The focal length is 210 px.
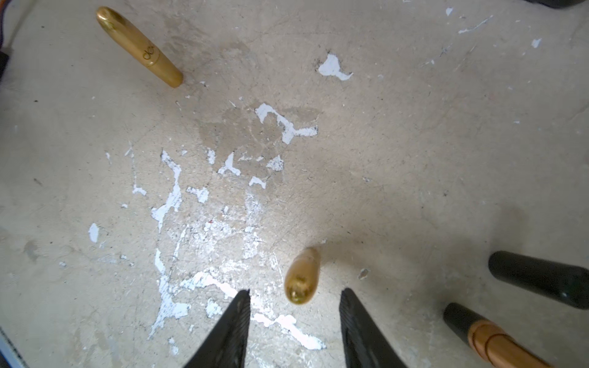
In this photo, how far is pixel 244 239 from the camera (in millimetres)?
181

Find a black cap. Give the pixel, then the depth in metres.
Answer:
[460,320], 0.134 metres

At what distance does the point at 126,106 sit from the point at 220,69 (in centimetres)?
10.8

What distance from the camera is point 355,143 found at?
17.9 centimetres

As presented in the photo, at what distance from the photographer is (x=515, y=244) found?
0.151m

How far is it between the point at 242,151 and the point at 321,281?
0.126 meters

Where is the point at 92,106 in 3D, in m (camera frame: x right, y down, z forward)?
(-0.220, -0.079, 0.226)

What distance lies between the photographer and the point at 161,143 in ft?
0.678

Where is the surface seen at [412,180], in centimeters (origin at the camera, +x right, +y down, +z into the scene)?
(9.7, -0.2, 16.8)

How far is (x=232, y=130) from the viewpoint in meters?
0.197

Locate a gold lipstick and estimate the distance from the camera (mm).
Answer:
(302,278), 104 mm

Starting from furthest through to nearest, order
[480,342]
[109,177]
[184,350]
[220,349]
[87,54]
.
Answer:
1. [87,54]
2. [109,177]
3. [184,350]
4. [480,342]
5. [220,349]

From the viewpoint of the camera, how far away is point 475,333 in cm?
12.2

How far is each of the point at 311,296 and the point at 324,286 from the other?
0.068 m

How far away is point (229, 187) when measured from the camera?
0.190 m

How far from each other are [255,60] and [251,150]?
86mm

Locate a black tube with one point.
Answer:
[539, 279]

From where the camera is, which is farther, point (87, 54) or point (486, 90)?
point (87, 54)

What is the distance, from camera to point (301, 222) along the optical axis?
0.176 meters

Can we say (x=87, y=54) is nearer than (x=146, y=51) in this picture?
No
